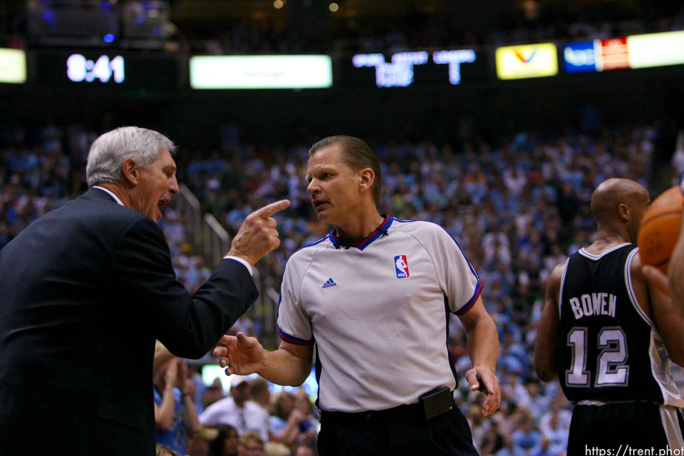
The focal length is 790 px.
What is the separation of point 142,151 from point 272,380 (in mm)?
1099

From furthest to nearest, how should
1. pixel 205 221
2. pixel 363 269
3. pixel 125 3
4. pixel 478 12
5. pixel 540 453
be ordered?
pixel 478 12 > pixel 125 3 > pixel 205 221 > pixel 540 453 > pixel 363 269

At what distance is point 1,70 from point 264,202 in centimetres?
742

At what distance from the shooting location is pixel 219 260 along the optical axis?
15909 mm

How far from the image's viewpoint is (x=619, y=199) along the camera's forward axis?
12.9 feet

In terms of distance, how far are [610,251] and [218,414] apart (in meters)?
3.87

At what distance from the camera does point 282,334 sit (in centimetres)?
350

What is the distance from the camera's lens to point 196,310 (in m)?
2.77

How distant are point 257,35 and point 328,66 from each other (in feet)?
9.38

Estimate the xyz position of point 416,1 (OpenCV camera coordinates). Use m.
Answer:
(2.58, -7.83, 27.11)

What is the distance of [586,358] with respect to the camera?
3832 millimetres

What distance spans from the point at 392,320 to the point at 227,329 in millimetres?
678

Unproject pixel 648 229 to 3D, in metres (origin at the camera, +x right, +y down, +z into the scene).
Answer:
(0.97, 0.00, 2.50)

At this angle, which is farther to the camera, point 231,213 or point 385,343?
point 231,213

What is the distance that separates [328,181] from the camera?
3.41 meters

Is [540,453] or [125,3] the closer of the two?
[540,453]

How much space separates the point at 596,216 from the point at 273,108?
21.3 metres

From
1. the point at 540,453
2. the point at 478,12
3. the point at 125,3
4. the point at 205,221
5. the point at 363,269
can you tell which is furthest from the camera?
the point at 478,12

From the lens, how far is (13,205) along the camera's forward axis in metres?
15.5

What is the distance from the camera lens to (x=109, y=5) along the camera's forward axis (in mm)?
20982

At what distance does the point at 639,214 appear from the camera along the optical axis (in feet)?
13.0

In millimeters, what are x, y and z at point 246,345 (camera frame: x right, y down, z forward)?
(-388, 474, 3179)
